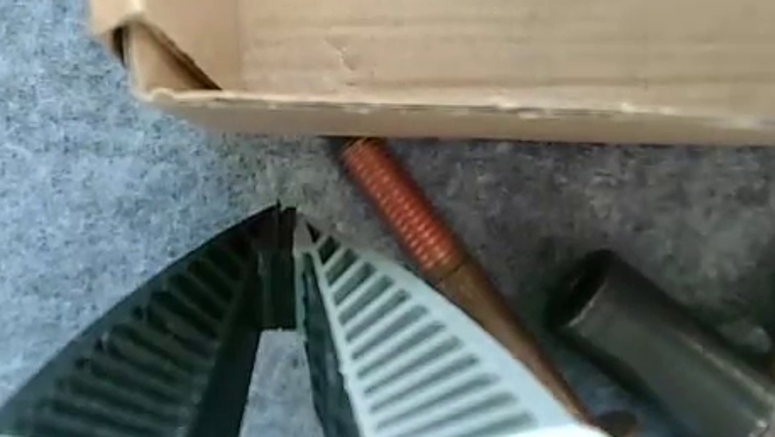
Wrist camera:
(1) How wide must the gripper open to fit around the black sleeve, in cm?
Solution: 1.5 cm or so.
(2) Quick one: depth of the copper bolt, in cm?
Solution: About 12.9 cm from the camera.
